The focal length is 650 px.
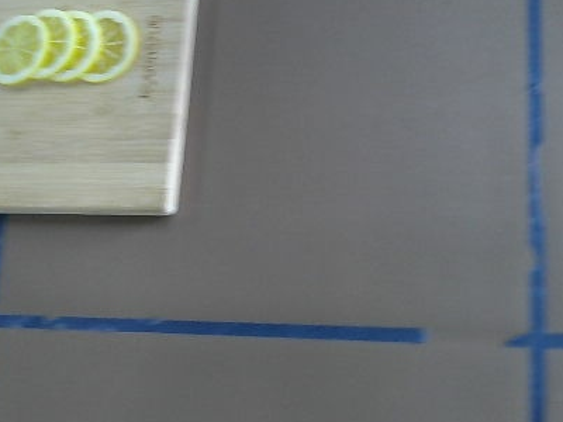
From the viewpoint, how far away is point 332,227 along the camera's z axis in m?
0.466

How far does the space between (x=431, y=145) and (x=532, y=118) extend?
7.1cm

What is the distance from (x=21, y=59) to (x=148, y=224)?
0.544 ft

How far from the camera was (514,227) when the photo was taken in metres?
0.447

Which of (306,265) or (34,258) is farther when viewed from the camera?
(34,258)

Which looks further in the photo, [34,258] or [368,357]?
[34,258]

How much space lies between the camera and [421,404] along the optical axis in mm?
430

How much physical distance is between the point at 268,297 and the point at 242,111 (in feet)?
0.469

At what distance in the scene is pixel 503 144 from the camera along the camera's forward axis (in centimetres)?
46.1

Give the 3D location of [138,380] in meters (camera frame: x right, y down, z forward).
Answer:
(-0.102, 0.122, 0.460)

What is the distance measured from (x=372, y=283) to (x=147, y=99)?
0.216m

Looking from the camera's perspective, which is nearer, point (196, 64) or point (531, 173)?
point (531, 173)

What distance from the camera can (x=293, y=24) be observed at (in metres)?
0.506

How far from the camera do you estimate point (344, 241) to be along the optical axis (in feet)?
1.516

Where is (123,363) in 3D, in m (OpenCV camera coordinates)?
(-0.115, 0.111, 0.465)

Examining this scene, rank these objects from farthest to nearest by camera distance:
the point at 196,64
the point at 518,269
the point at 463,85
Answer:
1. the point at 196,64
2. the point at 463,85
3. the point at 518,269

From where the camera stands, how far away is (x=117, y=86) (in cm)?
49.8

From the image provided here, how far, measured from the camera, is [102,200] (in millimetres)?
478

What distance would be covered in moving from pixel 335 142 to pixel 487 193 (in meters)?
0.112

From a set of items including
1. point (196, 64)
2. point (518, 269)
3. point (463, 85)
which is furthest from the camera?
point (196, 64)

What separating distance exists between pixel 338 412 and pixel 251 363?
6.8 cm

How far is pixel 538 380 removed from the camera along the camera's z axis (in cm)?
42.3

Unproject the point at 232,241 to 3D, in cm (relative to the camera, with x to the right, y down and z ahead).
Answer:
(-3.6, 2.2, 47.4)
